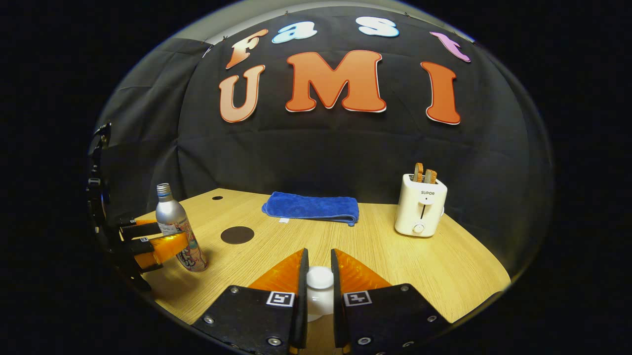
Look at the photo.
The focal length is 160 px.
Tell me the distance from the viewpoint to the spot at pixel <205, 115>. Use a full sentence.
In this image, the depth of the spot at pixel <205, 115> is roughly 24.3 in.

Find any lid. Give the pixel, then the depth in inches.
<320, 277>, 4.0 in

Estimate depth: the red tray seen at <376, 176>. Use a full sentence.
I can't tell, because I don't see any red tray.

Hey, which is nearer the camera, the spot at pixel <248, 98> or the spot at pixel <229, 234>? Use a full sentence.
Of the spot at pixel <229, 234> and the spot at pixel <248, 98>, the one nearer the lens is the spot at pixel <229, 234>.

